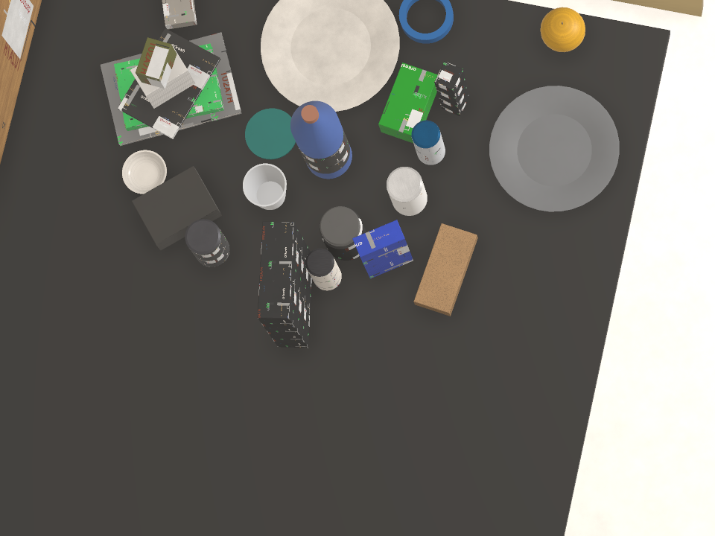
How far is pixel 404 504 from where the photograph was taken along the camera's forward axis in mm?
5273

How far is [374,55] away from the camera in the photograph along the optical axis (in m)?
5.448

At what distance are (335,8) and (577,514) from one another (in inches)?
52.37

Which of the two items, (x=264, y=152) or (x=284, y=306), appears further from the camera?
(x=264, y=152)

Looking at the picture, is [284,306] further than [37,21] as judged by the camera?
No

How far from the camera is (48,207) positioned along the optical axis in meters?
5.457

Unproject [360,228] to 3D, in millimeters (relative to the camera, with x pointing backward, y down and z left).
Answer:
(-5276, -73, -6)

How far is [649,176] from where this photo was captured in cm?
630.5

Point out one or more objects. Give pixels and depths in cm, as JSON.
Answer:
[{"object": "box", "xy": [383, 249], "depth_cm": 519.0}, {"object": "coaster", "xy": [269, 134], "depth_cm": 543.9}]

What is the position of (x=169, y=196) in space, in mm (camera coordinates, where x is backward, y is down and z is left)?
(-5382, -134, 349)

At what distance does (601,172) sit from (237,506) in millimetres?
910

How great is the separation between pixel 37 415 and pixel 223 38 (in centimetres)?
79.4

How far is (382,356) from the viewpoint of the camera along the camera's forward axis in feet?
17.499

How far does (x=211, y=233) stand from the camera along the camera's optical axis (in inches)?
208.20

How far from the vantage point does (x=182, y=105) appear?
542.9 centimetres

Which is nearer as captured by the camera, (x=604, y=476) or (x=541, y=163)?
(x=541, y=163)

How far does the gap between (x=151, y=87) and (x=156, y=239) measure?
28.1cm

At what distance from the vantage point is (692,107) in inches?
249.13
